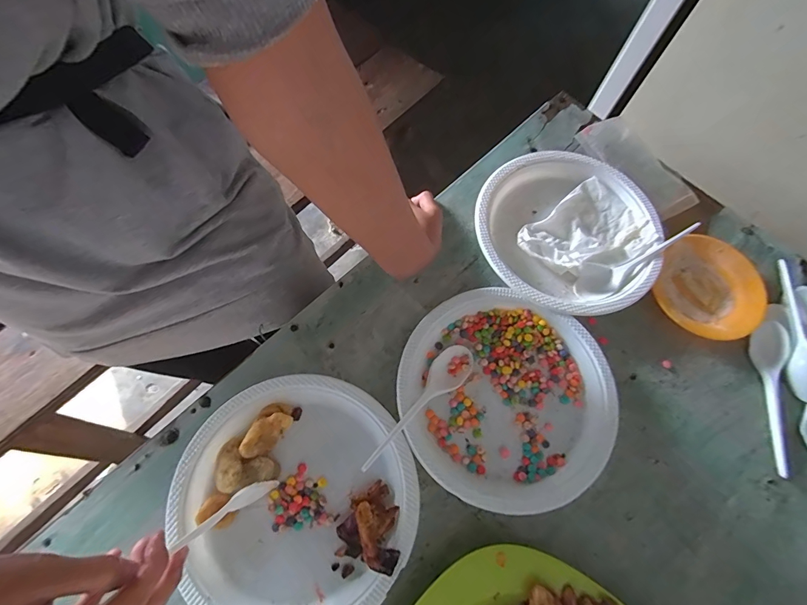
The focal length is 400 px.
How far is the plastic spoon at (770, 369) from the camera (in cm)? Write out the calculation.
Edge pixels: (777, 320), (777, 473)
Real span across the line of sight ≈ 15.6 cm
Span in pixels = 473 − 320 = 153 px
Distance from the camera = focal length × real span / span in pixels = 400 × 15.6 / 153 = 40.8 cm
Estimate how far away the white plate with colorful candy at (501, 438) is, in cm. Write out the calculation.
Edge pixels: (506, 288), (506, 514)
Real span across the line of sight ≈ 21.9 cm
Span in pixels = 514 − 288 = 226 px
Distance from the camera = focal length × real span / span in pixels = 400 × 21.9 / 226 = 38.8 cm
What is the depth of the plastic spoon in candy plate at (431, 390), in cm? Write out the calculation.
Edge pixels: (361, 469), (473, 357)
Real span across the line of sight ≈ 15.1 cm
Span in pixels = √((473 − 361)² + (469 − 357)²) = 158 px
Distance from the camera = focal length × real span / span in pixels = 400 × 15.1 / 158 = 38.2 cm
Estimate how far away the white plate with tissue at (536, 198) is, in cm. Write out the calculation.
Edge pixels: (476, 234), (664, 234)
Real span across the line of sight ≈ 21.4 cm
Span in pixels = 664 − 476 = 188 px
Distance from the camera = focal length × real span / span in pixels = 400 × 21.4 / 188 = 45.5 cm
